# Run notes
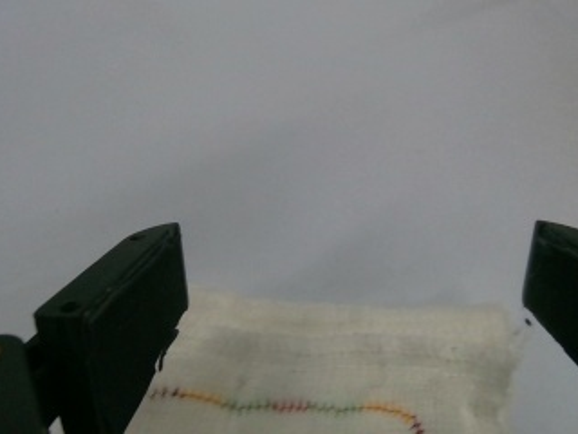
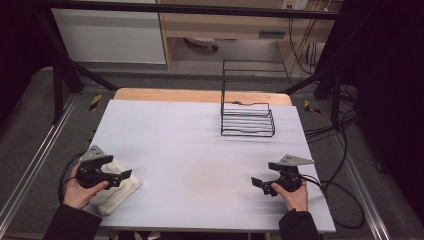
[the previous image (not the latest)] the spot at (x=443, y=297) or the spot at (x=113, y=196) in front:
the spot at (x=443, y=297)
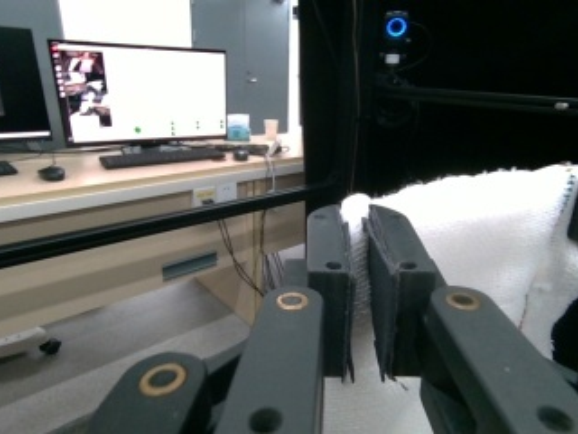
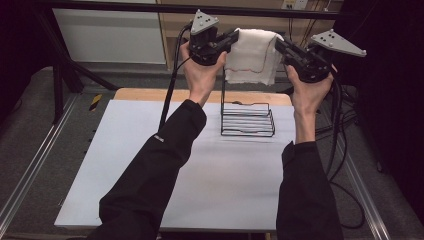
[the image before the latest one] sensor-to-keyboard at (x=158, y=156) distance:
1494 millimeters
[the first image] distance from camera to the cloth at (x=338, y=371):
150 millimeters
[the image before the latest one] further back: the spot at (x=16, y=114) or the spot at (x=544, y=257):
the spot at (x=16, y=114)
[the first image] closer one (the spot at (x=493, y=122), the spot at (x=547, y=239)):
the spot at (x=547, y=239)
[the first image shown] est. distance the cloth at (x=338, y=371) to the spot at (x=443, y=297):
56 millimeters
